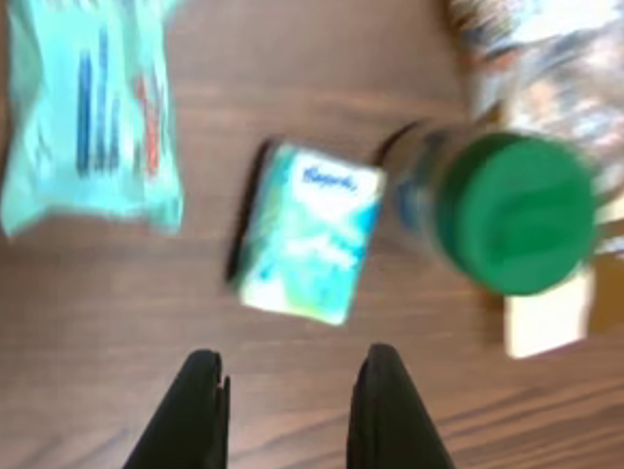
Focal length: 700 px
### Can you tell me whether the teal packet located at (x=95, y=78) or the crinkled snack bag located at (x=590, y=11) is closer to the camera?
teal packet

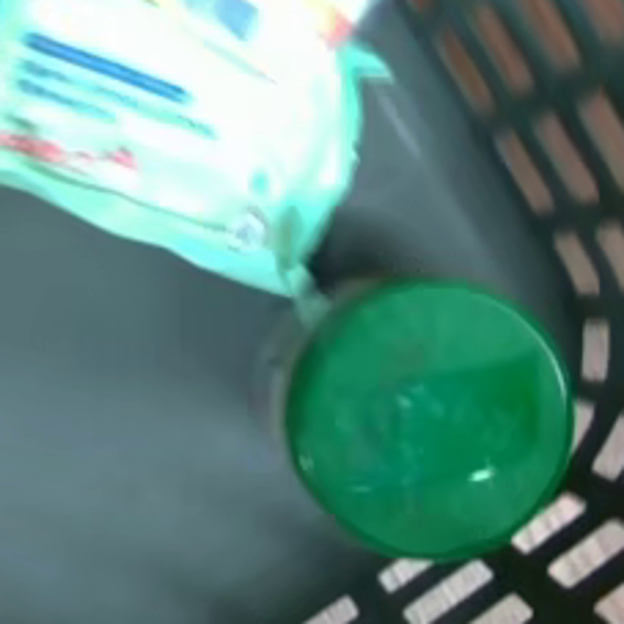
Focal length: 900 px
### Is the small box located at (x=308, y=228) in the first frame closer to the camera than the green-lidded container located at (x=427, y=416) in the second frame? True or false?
False

